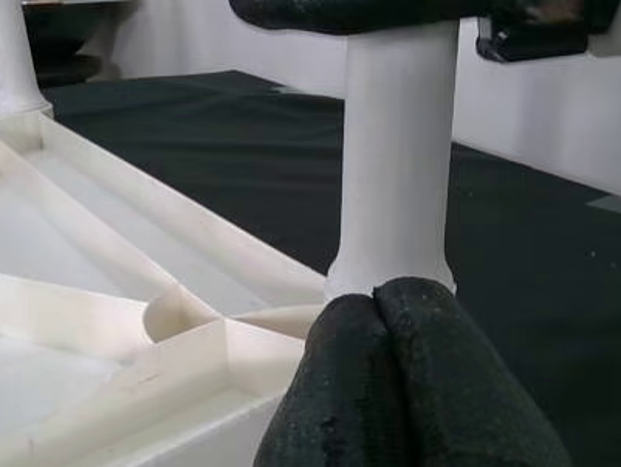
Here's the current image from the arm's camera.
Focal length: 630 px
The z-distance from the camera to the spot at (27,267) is 0.310 metres.
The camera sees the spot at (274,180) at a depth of 0.455 metres.
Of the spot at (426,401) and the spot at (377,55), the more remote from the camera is the spot at (377,55).
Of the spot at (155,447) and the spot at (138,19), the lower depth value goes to the spot at (155,447).
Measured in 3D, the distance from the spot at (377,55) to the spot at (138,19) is 0.993 metres.
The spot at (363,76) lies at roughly 0.160 metres from the camera.
